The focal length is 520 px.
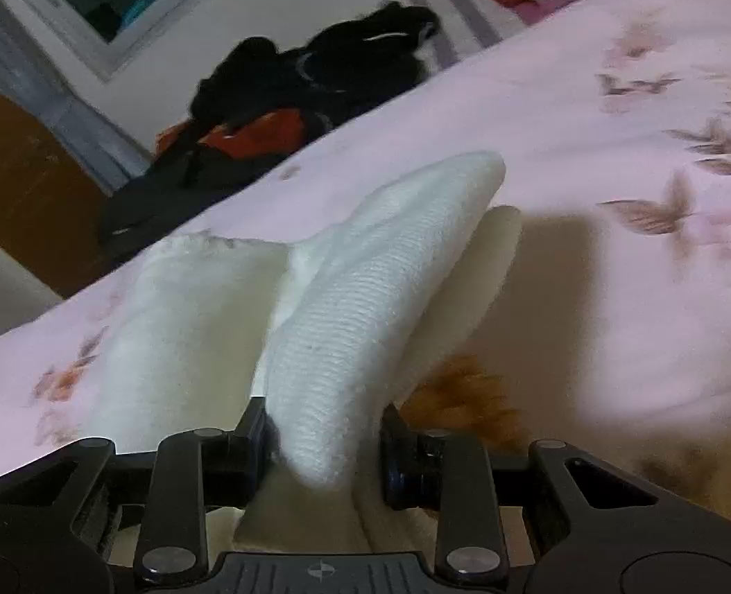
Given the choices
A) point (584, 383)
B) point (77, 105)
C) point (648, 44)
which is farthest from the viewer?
point (77, 105)

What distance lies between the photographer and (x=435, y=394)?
0.793ft

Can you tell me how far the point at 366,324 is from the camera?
0.429 ft

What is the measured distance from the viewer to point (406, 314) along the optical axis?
0.135 metres

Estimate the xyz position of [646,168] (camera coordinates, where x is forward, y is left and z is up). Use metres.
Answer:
(0.248, -0.155, 0.068)

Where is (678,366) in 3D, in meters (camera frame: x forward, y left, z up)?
(0.182, -0.128, -0.028)

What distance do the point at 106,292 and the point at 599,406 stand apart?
1.793 feet

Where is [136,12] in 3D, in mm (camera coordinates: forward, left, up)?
(1600, 843, 1077)

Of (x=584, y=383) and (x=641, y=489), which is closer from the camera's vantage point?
(x=641, y=489)

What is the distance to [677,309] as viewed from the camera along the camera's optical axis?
196 mm

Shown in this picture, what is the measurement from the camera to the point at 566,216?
26.0 cm

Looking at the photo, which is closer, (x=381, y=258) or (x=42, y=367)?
(x=381, y=258)

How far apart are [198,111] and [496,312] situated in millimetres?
1364

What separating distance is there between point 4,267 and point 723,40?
118.49 inches

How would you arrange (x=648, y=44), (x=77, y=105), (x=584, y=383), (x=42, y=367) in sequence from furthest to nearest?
(x=77, y=105) → (x=42, y=367) → (x=648, y=44) → (x=584, y=383)

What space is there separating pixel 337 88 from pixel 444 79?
75.3 centimetres

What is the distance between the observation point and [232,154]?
1147 millimetres

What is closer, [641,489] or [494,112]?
[641,489]

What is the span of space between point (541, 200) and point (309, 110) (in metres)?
0.924

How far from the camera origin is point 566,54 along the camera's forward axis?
336 mm

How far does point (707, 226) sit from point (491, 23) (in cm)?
99.6

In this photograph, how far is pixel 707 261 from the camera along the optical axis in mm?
204

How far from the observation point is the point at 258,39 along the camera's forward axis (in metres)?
1.375
